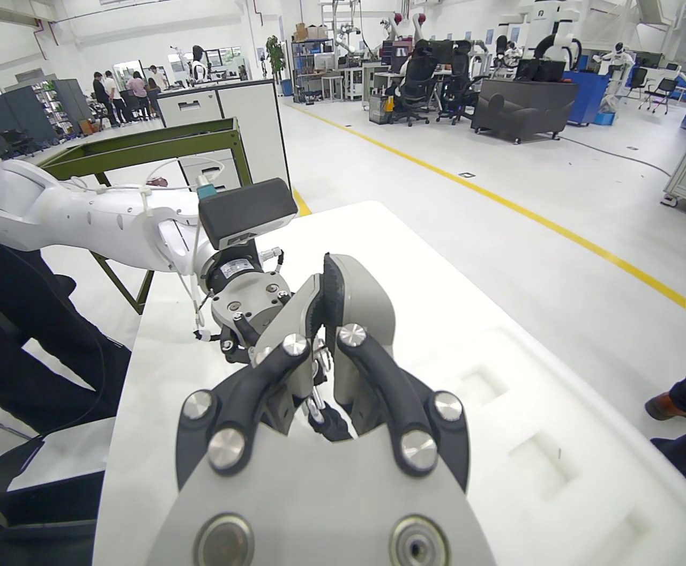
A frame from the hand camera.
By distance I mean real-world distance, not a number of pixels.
1. If I drew a straight line from the point at 381,201 to the point at 341,528, how long would it be?
around 2296 mm
2. Along the viewing direction, how far away is the point at 73,382?
around 654 mm
3. How far is the point at 131,110 from the point at 73,382?
around 6697 mm
4. how far away is the point at 468,247 from the camera in this shot
around 1589 mm
5. I want the one farther from the camera, the point at 381,201 or the point at 432,395.
the point at 381,201
6. From where this photo was taken, how far away is the point at 341,528?
around 47 mm
7. Camera-to-point at 529,479 range?
around 220 mm
